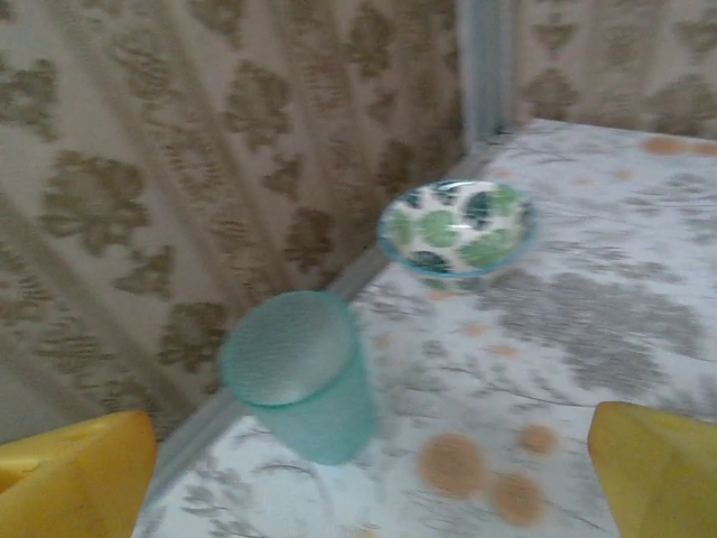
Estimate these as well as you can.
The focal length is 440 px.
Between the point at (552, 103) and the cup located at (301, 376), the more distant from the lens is the point at (552, 103).
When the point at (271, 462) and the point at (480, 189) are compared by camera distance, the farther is the point at (480, 189).
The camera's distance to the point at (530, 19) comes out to twenty inches.
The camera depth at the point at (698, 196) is fifteen inches.
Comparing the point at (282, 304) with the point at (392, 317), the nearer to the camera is the point at (282, 304).
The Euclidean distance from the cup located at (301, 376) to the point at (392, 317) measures six inches.
